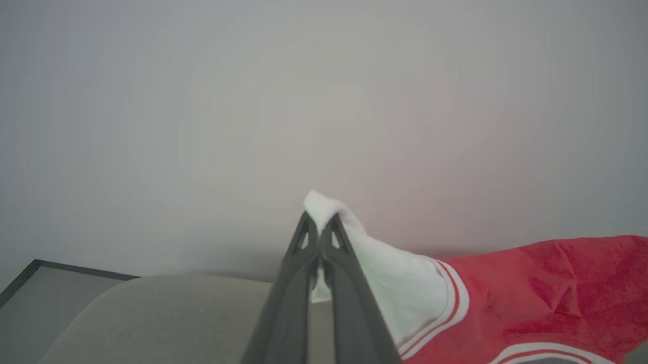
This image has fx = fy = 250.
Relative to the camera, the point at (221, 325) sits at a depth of 26.8 centimeters.
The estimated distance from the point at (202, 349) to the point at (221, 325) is 2.8 centimeters.
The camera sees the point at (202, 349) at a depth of 24.6 centimeters.
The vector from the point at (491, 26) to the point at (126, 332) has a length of 51.8 centimeters.
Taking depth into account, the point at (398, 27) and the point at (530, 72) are 16.2 centimeters apart.
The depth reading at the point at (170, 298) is 28.6 centimeters.
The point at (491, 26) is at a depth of 26.9 centimeters.
